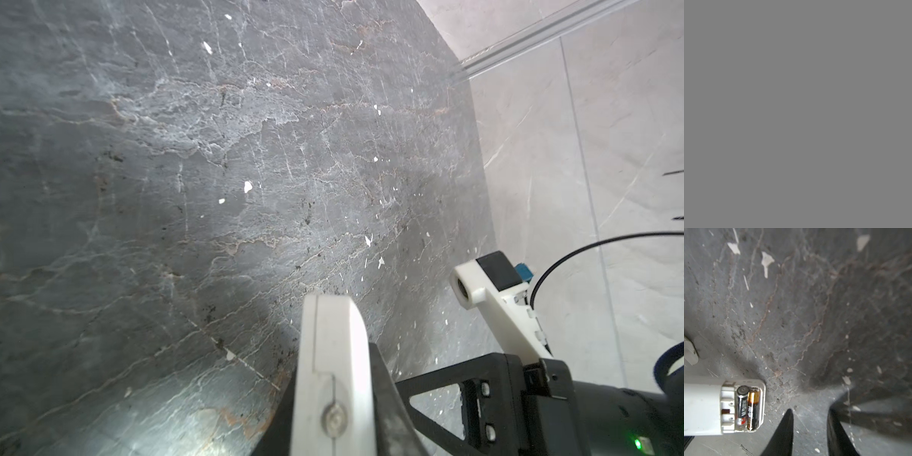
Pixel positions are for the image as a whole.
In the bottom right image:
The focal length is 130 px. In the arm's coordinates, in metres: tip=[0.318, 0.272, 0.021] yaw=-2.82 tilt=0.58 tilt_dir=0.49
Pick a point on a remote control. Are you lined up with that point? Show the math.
Remote control: at (691, 405)
Spot straight below the gripper: (815, 404)
Error right in the image ≈ -0.094 m
Error up in the image ≈ -0.009 m
Image right, in the arm's axes = (cos(yaw), sin(yaw)) = (cos(-2.82), sin(-2.82)) = (-0.949, -0.316)
Image up, in the arm's axes = (-sin(yaw), cos(yaw)) = (0.316, -0.949)
Move = error right * image right + error up * image up = -0.094 * (-0.949, -0.316) + (-0.009) * (0.316, -0.949) = (0.086, 0.038) m
New position = tip + move = (0.318, 0.272) + (0.086, 0.038) = (0.404, 0.310) m
Length of the move = sqrt(0.086^2 + 0.038^2) = 0.094 m
Lined up (within 0.02 m)? 0.094 >= 0.02, so no
